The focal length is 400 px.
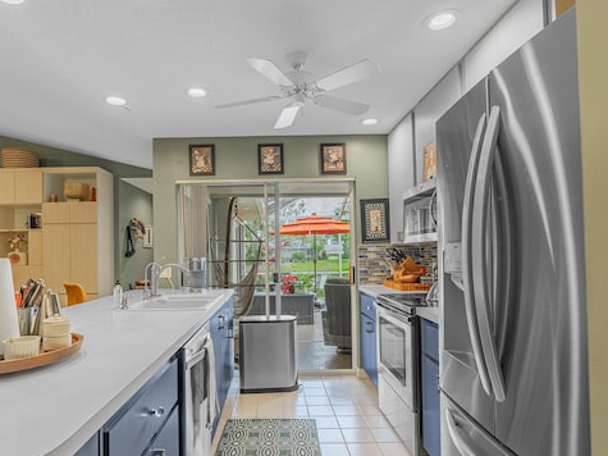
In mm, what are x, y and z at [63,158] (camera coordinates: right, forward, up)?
(-3290, 5253, 951)

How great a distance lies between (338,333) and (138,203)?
12.1 ft

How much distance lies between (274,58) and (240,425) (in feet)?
8.50

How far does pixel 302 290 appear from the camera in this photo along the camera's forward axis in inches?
175

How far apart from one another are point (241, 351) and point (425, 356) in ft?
6.04

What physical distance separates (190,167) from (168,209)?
515 millimetres

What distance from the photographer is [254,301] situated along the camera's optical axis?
13.9 feet

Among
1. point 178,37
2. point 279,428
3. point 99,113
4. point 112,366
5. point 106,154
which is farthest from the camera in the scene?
point 106,154

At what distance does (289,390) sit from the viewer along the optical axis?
143 inches

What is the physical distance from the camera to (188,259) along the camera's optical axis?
3870 mm

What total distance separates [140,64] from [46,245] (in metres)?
3.28

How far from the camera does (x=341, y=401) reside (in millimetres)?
3400

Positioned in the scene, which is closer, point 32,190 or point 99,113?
point 99,113

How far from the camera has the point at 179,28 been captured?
224 centimetres

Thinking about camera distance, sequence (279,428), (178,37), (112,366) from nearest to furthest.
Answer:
(112,366) < (178,37) < (279,428)

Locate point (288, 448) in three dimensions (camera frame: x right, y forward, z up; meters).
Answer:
(-0.10, 2.51, -1.43)

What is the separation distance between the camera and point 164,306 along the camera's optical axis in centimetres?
246

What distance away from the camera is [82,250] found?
15.7 ft

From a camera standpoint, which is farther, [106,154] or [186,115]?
[106,154]

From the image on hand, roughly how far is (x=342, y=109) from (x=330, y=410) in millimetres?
2330

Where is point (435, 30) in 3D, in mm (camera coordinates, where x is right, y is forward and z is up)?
(737, 2376, 1116)

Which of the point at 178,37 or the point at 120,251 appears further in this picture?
the point at 120,251

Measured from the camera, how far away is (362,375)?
4128 millimetres
